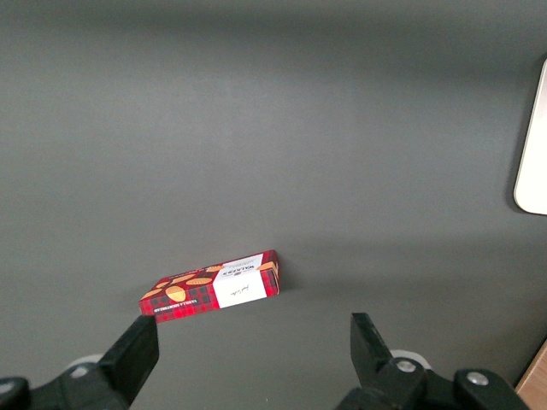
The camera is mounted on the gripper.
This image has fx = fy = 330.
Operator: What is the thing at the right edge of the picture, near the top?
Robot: It is a plain white object with a rounded corner, only partly in view.
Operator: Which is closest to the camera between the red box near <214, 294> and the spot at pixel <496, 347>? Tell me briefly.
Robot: The red box near <214, 294> is nearer the lens.
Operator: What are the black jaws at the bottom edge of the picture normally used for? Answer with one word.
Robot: Gripping
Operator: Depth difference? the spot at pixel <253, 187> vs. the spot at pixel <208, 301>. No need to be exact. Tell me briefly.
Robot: About 86 millimeters further away.
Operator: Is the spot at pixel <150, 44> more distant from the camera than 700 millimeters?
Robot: no
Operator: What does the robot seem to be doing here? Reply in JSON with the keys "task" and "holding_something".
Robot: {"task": "possibly approaching a small box to pick it up", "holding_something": false}
